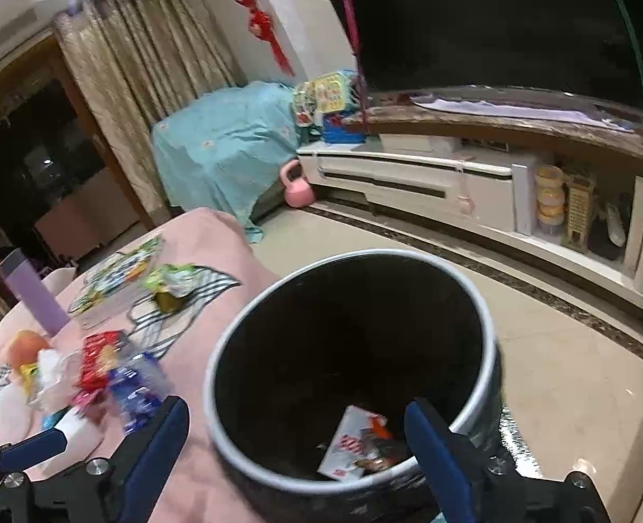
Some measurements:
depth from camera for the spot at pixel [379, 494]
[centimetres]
Roughly 11.7 centimetres

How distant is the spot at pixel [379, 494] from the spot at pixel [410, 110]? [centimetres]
Roughly 117.1 centimetres

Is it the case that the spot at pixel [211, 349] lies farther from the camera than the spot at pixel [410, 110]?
No

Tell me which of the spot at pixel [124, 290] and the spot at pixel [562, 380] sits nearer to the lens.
The spot at pixel [124, 290]

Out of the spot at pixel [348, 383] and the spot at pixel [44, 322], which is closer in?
The spot at pixel [348, 383]

